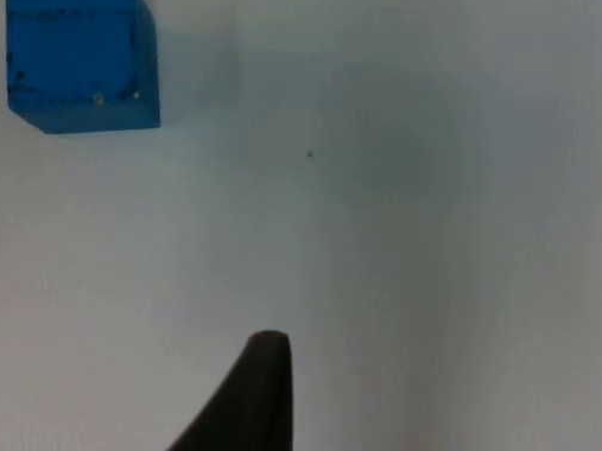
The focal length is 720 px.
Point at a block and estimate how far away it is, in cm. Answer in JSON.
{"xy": [81, 56], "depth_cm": 28.4}
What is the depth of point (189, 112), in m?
0.33
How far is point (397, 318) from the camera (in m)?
0.33
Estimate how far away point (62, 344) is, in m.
0.32
